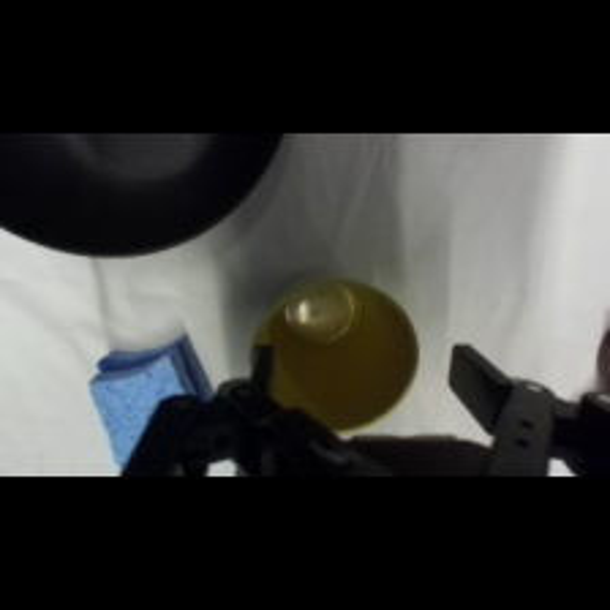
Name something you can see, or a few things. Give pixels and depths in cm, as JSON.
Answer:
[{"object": "blue block", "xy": [142, 393], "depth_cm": 19.4}, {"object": "yellow cup", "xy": [339, 358], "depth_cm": 20.9}]

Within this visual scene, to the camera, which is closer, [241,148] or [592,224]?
[241,148]

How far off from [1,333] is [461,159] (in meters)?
0.32

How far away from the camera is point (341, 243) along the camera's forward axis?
0.22 meters

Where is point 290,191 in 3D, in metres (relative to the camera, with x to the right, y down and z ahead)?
(-0.010, -0.074, 0.208)

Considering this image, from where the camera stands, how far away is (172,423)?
3.64 inches

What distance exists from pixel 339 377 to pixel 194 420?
11.7 cm

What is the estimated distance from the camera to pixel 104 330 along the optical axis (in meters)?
0.22

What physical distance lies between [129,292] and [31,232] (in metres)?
0.07

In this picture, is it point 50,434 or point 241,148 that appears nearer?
point 241,148

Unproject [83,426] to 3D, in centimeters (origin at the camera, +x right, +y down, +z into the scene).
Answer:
(-16.3, 8.6, 24.1)

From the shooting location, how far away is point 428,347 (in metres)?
0.24

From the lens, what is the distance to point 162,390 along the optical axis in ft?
0.64

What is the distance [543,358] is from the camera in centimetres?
25.2

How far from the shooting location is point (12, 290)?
0.698ft

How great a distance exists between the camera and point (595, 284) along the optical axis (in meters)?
0.24

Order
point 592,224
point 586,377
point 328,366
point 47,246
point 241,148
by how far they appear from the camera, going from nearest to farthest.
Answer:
1. point 47,246
2. point 241,148
3. point 328,366
4. point 592,224
5. point 586,377

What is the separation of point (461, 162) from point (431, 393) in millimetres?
165
